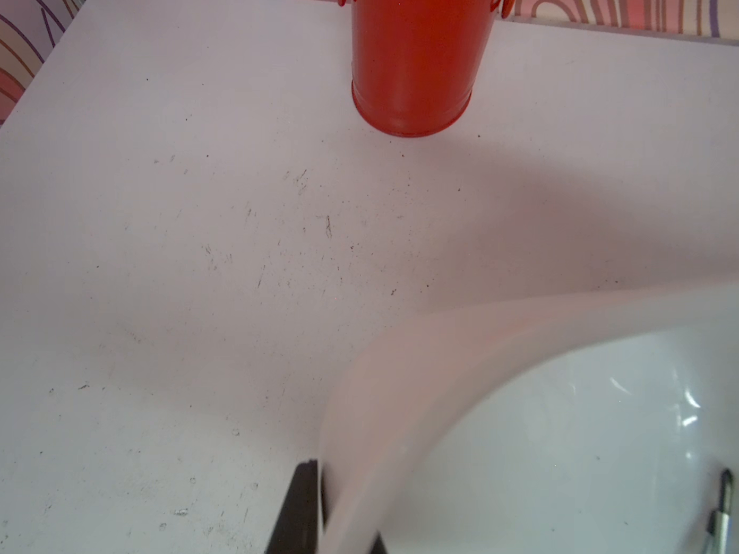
What's the camera's distance to point <87, 469>?
18.6 cm

What's the distance between point <293, 320> and point <87, 469>?
14.7 cm

Depth order question: does point <83, 196> come after point <97, 500> going away from the camera? True or false?
true

what is distance of point <586, 29> to the camera
31.9 cm

distance camera point <165, 80>
29.3 cm

How far back from the lens is point <293, 320>?
22.3 cm

camera to point <193, 353> distance pls
21.2 cm

